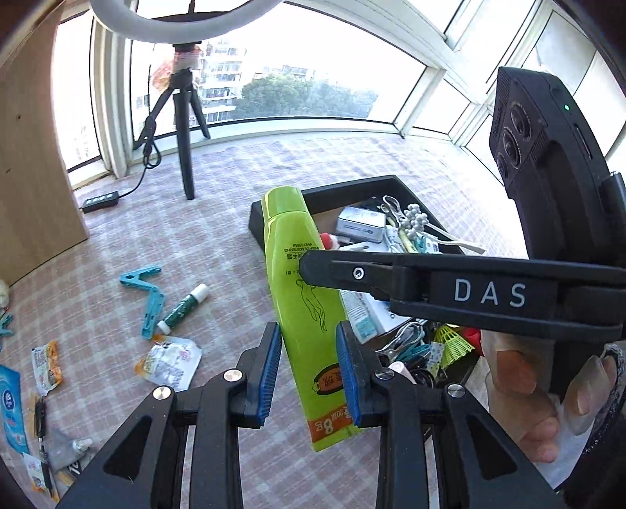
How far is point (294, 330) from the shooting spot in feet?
0.39

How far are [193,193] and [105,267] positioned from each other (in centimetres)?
16.0

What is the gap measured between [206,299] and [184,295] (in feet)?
0.08

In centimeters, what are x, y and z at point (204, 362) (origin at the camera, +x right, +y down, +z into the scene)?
(-10.2, 9.2, 20.8)

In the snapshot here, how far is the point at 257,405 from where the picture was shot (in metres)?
0.07

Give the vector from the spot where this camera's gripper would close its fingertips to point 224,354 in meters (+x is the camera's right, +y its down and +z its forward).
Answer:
(-0.083, 0.050, 0.086)

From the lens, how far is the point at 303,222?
13.3 cm

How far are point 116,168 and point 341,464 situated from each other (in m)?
0.53

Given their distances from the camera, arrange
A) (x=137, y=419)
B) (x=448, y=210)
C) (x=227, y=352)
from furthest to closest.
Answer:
(x=448, y=210) > (x=227, y=352) > (x=137, y=419)

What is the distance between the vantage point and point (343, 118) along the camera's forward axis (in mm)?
583

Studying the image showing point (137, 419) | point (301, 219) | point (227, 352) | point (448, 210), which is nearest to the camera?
point (137, 419)

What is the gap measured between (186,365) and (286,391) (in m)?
0.10

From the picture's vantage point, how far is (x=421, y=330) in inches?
10.39

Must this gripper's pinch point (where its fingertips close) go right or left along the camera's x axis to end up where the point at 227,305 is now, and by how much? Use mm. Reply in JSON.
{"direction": "left", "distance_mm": 86}

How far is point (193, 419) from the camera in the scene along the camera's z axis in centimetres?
6.3

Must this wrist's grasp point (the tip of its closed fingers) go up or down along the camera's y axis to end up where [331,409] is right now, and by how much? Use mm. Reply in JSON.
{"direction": "down", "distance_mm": 39}

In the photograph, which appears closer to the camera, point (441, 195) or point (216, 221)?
point (216, 221)

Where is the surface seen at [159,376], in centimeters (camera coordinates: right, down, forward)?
(-14.3, 10.2, 18.0)

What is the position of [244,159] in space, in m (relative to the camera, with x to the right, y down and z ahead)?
(-0.113, -0.192, 0.383)

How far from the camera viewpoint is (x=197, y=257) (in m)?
0.26

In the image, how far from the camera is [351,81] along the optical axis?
19.52 inches

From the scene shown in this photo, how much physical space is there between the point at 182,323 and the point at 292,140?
0.42 m

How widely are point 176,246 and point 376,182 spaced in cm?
33.4

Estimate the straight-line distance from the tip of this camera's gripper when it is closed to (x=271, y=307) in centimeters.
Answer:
13.3

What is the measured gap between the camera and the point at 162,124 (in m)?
0.36

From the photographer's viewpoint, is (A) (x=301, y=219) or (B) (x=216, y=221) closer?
(A) (x=301, y=219)

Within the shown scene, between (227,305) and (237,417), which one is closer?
(237,417)
